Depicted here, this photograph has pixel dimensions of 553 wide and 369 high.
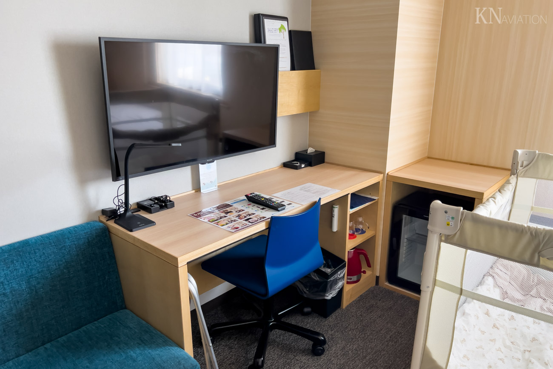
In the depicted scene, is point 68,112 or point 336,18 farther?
point 336,18

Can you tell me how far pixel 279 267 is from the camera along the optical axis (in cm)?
187

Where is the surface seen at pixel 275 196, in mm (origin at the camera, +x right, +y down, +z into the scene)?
(-8, 64, 2146)

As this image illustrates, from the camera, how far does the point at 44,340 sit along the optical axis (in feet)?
5.30

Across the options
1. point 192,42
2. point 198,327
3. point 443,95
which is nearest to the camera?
point 192,42

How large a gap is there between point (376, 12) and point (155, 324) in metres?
2.03

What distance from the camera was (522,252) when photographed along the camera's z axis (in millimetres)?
1225

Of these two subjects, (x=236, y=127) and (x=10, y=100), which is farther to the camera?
(x=236, y=127)

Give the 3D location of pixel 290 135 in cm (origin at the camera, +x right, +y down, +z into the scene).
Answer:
(10, -33, 276)

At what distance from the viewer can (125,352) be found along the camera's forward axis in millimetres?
1526

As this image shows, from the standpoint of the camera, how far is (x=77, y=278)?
66.7 inches

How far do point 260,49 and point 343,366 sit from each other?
168cm

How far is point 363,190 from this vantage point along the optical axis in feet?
8.79

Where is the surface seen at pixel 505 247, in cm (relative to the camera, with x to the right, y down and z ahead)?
(69, 19, 125)

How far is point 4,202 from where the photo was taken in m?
1.57

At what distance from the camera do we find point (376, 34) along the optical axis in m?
2.40

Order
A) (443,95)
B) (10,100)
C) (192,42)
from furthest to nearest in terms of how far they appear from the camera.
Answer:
(443,95)
(192,42)
(10,100)

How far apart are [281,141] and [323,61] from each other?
597 millimetres

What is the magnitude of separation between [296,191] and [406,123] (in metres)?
0.92

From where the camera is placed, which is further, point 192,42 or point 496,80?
point 496,80

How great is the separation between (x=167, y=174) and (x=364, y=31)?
4.69 ft

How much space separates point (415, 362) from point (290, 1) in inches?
83.0

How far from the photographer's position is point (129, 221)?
5.82ft
